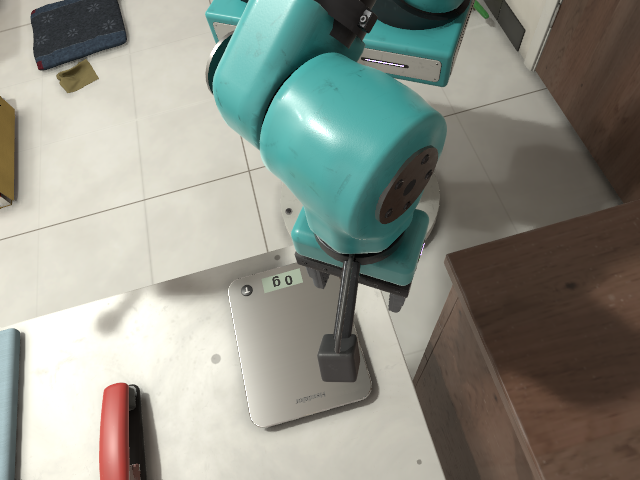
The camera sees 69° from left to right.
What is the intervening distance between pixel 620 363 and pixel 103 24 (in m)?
2.41

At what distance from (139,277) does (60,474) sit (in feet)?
3.31

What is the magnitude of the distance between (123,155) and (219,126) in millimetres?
392

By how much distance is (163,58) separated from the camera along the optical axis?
2.06 metres

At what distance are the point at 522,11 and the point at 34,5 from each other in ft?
7.45

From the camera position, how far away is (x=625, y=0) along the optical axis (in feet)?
4.21

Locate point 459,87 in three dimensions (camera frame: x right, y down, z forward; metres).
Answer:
(0.539, -0.590, 1.811)

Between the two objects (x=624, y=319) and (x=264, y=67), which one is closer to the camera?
(x=264, y=67)

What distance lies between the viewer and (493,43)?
6.213 feet

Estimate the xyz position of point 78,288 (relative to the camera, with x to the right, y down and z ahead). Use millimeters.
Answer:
(-823, 165, 1597)

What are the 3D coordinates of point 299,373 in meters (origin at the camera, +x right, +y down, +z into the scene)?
(-0.028, 0.184, 0.644)

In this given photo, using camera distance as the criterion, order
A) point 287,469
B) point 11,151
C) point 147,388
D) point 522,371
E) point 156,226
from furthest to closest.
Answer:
point 11,151 → point 156,226 → point 147,388 → point 287,469 → point 522,371

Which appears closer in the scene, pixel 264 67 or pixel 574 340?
pixel 264 67

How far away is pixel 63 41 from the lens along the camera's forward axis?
2.13m

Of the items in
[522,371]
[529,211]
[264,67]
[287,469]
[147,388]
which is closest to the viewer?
[264,67]

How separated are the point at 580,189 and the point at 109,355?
4.936 feet

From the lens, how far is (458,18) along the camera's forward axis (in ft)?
2.69

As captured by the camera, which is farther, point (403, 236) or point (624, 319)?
point (624, 319)

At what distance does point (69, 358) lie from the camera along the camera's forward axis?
0.71 metres

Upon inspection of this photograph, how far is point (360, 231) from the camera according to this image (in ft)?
0.84

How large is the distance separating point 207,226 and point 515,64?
1338mm

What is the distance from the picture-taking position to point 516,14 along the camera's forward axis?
1806mm

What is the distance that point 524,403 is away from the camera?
0.42 meters
